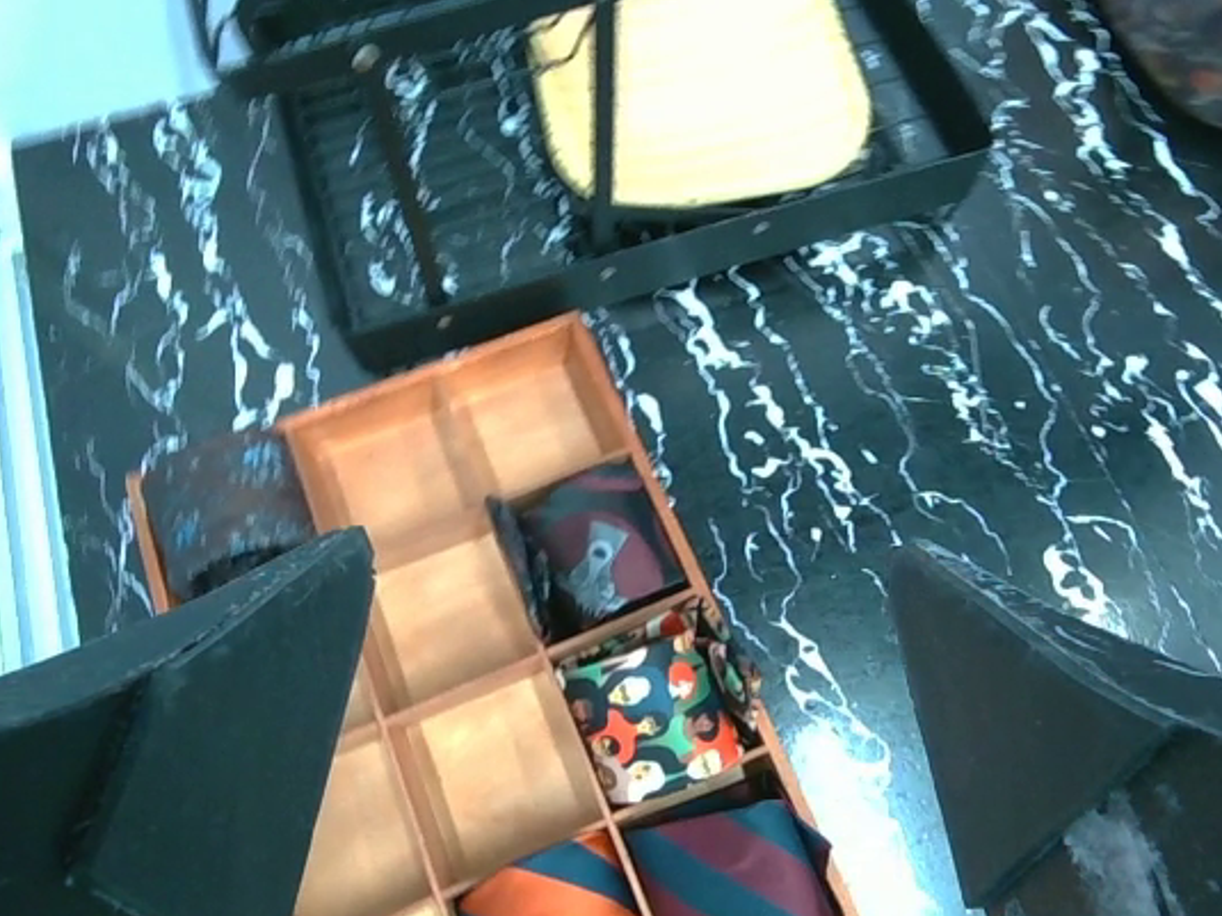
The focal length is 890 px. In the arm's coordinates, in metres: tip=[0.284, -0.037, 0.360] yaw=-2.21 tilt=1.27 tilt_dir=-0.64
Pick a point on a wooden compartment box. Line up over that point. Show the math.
Wooden compartment box: pixel (455, 709)
Going straight down, the gripper lands at: (635, 727)
Offset right in the image: about -0.096 m
Offset up in the image: about 0.015 m
Image right, in the arm's axes = (cos(yaw), sin(yaw)) = (cos(-2.21), sin(-2.21)) = (-0.597, -0.803)
Image up, in the arm's axes = (-sin(yaw), cos(yaw)) = (0.803, -0.597)
Move = offset right * image right + offset up * image up = -0.096 * (-0.597, -0.803) + 0.015 * (0.803, -0.597) = (0.069, 0.068) m
Target = tip + move = (0.284, -0.037) + (0.069, 0.068) = (0.353, 0.031) m
Length of the move = sqrt(0.069^2 + 0.068^2) = 0.097 m
Lined up already (within 0.02 m)? 0.097 >= 0.02, so no
